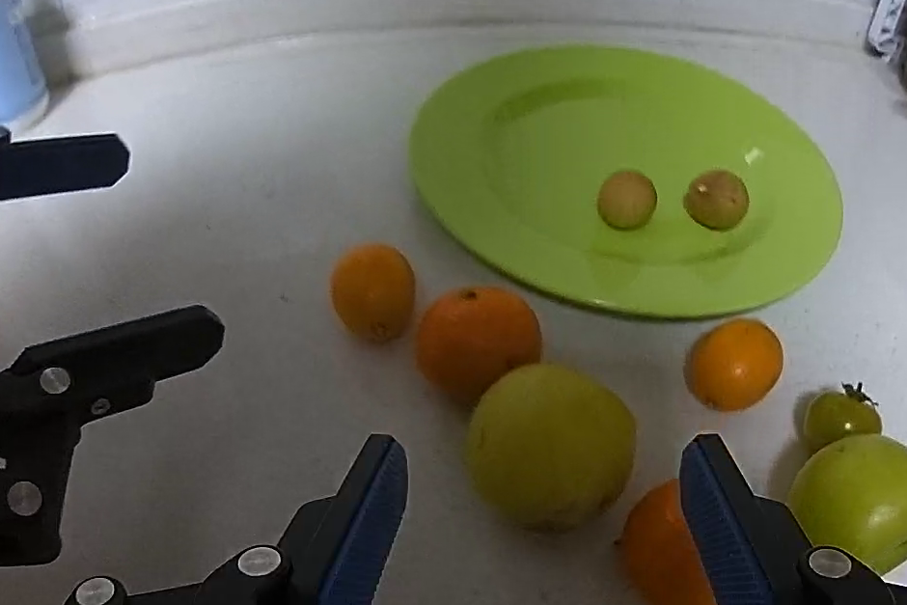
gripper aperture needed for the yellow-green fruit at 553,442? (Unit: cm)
4.7 centimetres.
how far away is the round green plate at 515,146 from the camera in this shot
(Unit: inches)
12.0 inches.
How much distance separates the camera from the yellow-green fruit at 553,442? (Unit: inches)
6.0 inches.
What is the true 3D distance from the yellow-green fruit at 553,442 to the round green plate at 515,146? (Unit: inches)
7.5 inches.
